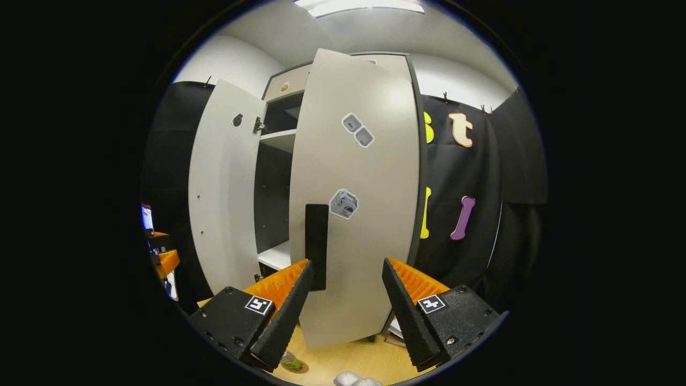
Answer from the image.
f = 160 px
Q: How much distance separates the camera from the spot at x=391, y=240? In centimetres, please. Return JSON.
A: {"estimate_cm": 32.0}
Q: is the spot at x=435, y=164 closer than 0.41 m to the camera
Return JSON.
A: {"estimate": false}
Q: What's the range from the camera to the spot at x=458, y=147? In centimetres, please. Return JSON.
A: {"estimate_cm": 74.1}
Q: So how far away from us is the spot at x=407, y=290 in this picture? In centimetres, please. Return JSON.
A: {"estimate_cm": 9.1}
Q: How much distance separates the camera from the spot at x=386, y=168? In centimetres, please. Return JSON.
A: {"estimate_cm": 30.0}
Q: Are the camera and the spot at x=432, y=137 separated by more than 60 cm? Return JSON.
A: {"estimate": true}
